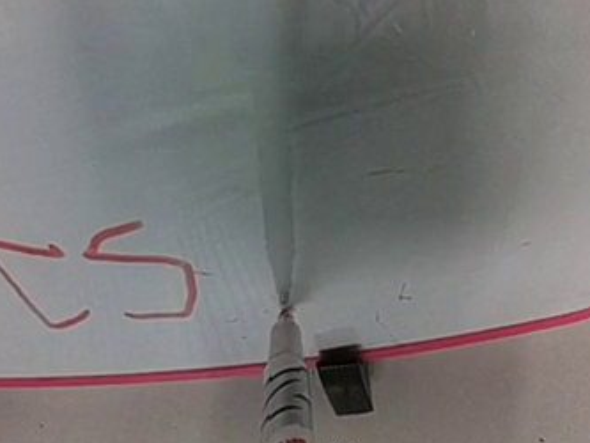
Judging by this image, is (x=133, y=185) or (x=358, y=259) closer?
(x=133, y=185)

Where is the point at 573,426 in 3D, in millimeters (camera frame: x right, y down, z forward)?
(102, 77, 202)

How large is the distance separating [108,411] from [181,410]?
0.03 m

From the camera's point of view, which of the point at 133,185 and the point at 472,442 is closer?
the point at 133,185

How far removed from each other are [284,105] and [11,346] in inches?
5.09

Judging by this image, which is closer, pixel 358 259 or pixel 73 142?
pixel 73 142

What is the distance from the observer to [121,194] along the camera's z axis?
12.9 cm

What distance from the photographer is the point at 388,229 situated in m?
0.14

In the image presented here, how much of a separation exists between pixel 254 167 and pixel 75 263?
5.7 cm

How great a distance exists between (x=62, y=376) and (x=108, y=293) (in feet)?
0.20

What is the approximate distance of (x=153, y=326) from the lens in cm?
17.3

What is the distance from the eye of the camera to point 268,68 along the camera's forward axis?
105 mm

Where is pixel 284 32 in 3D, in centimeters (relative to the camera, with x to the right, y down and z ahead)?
(-0.2, -3.2, 10.0)

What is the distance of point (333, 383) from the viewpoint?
0.624 ft

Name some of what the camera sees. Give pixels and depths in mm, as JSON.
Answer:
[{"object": "marker", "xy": [284, 394], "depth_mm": 119}]

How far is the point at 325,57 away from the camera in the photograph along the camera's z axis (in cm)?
10.4

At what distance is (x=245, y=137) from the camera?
0.12 meters

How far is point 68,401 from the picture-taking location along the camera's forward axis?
222 millimetres
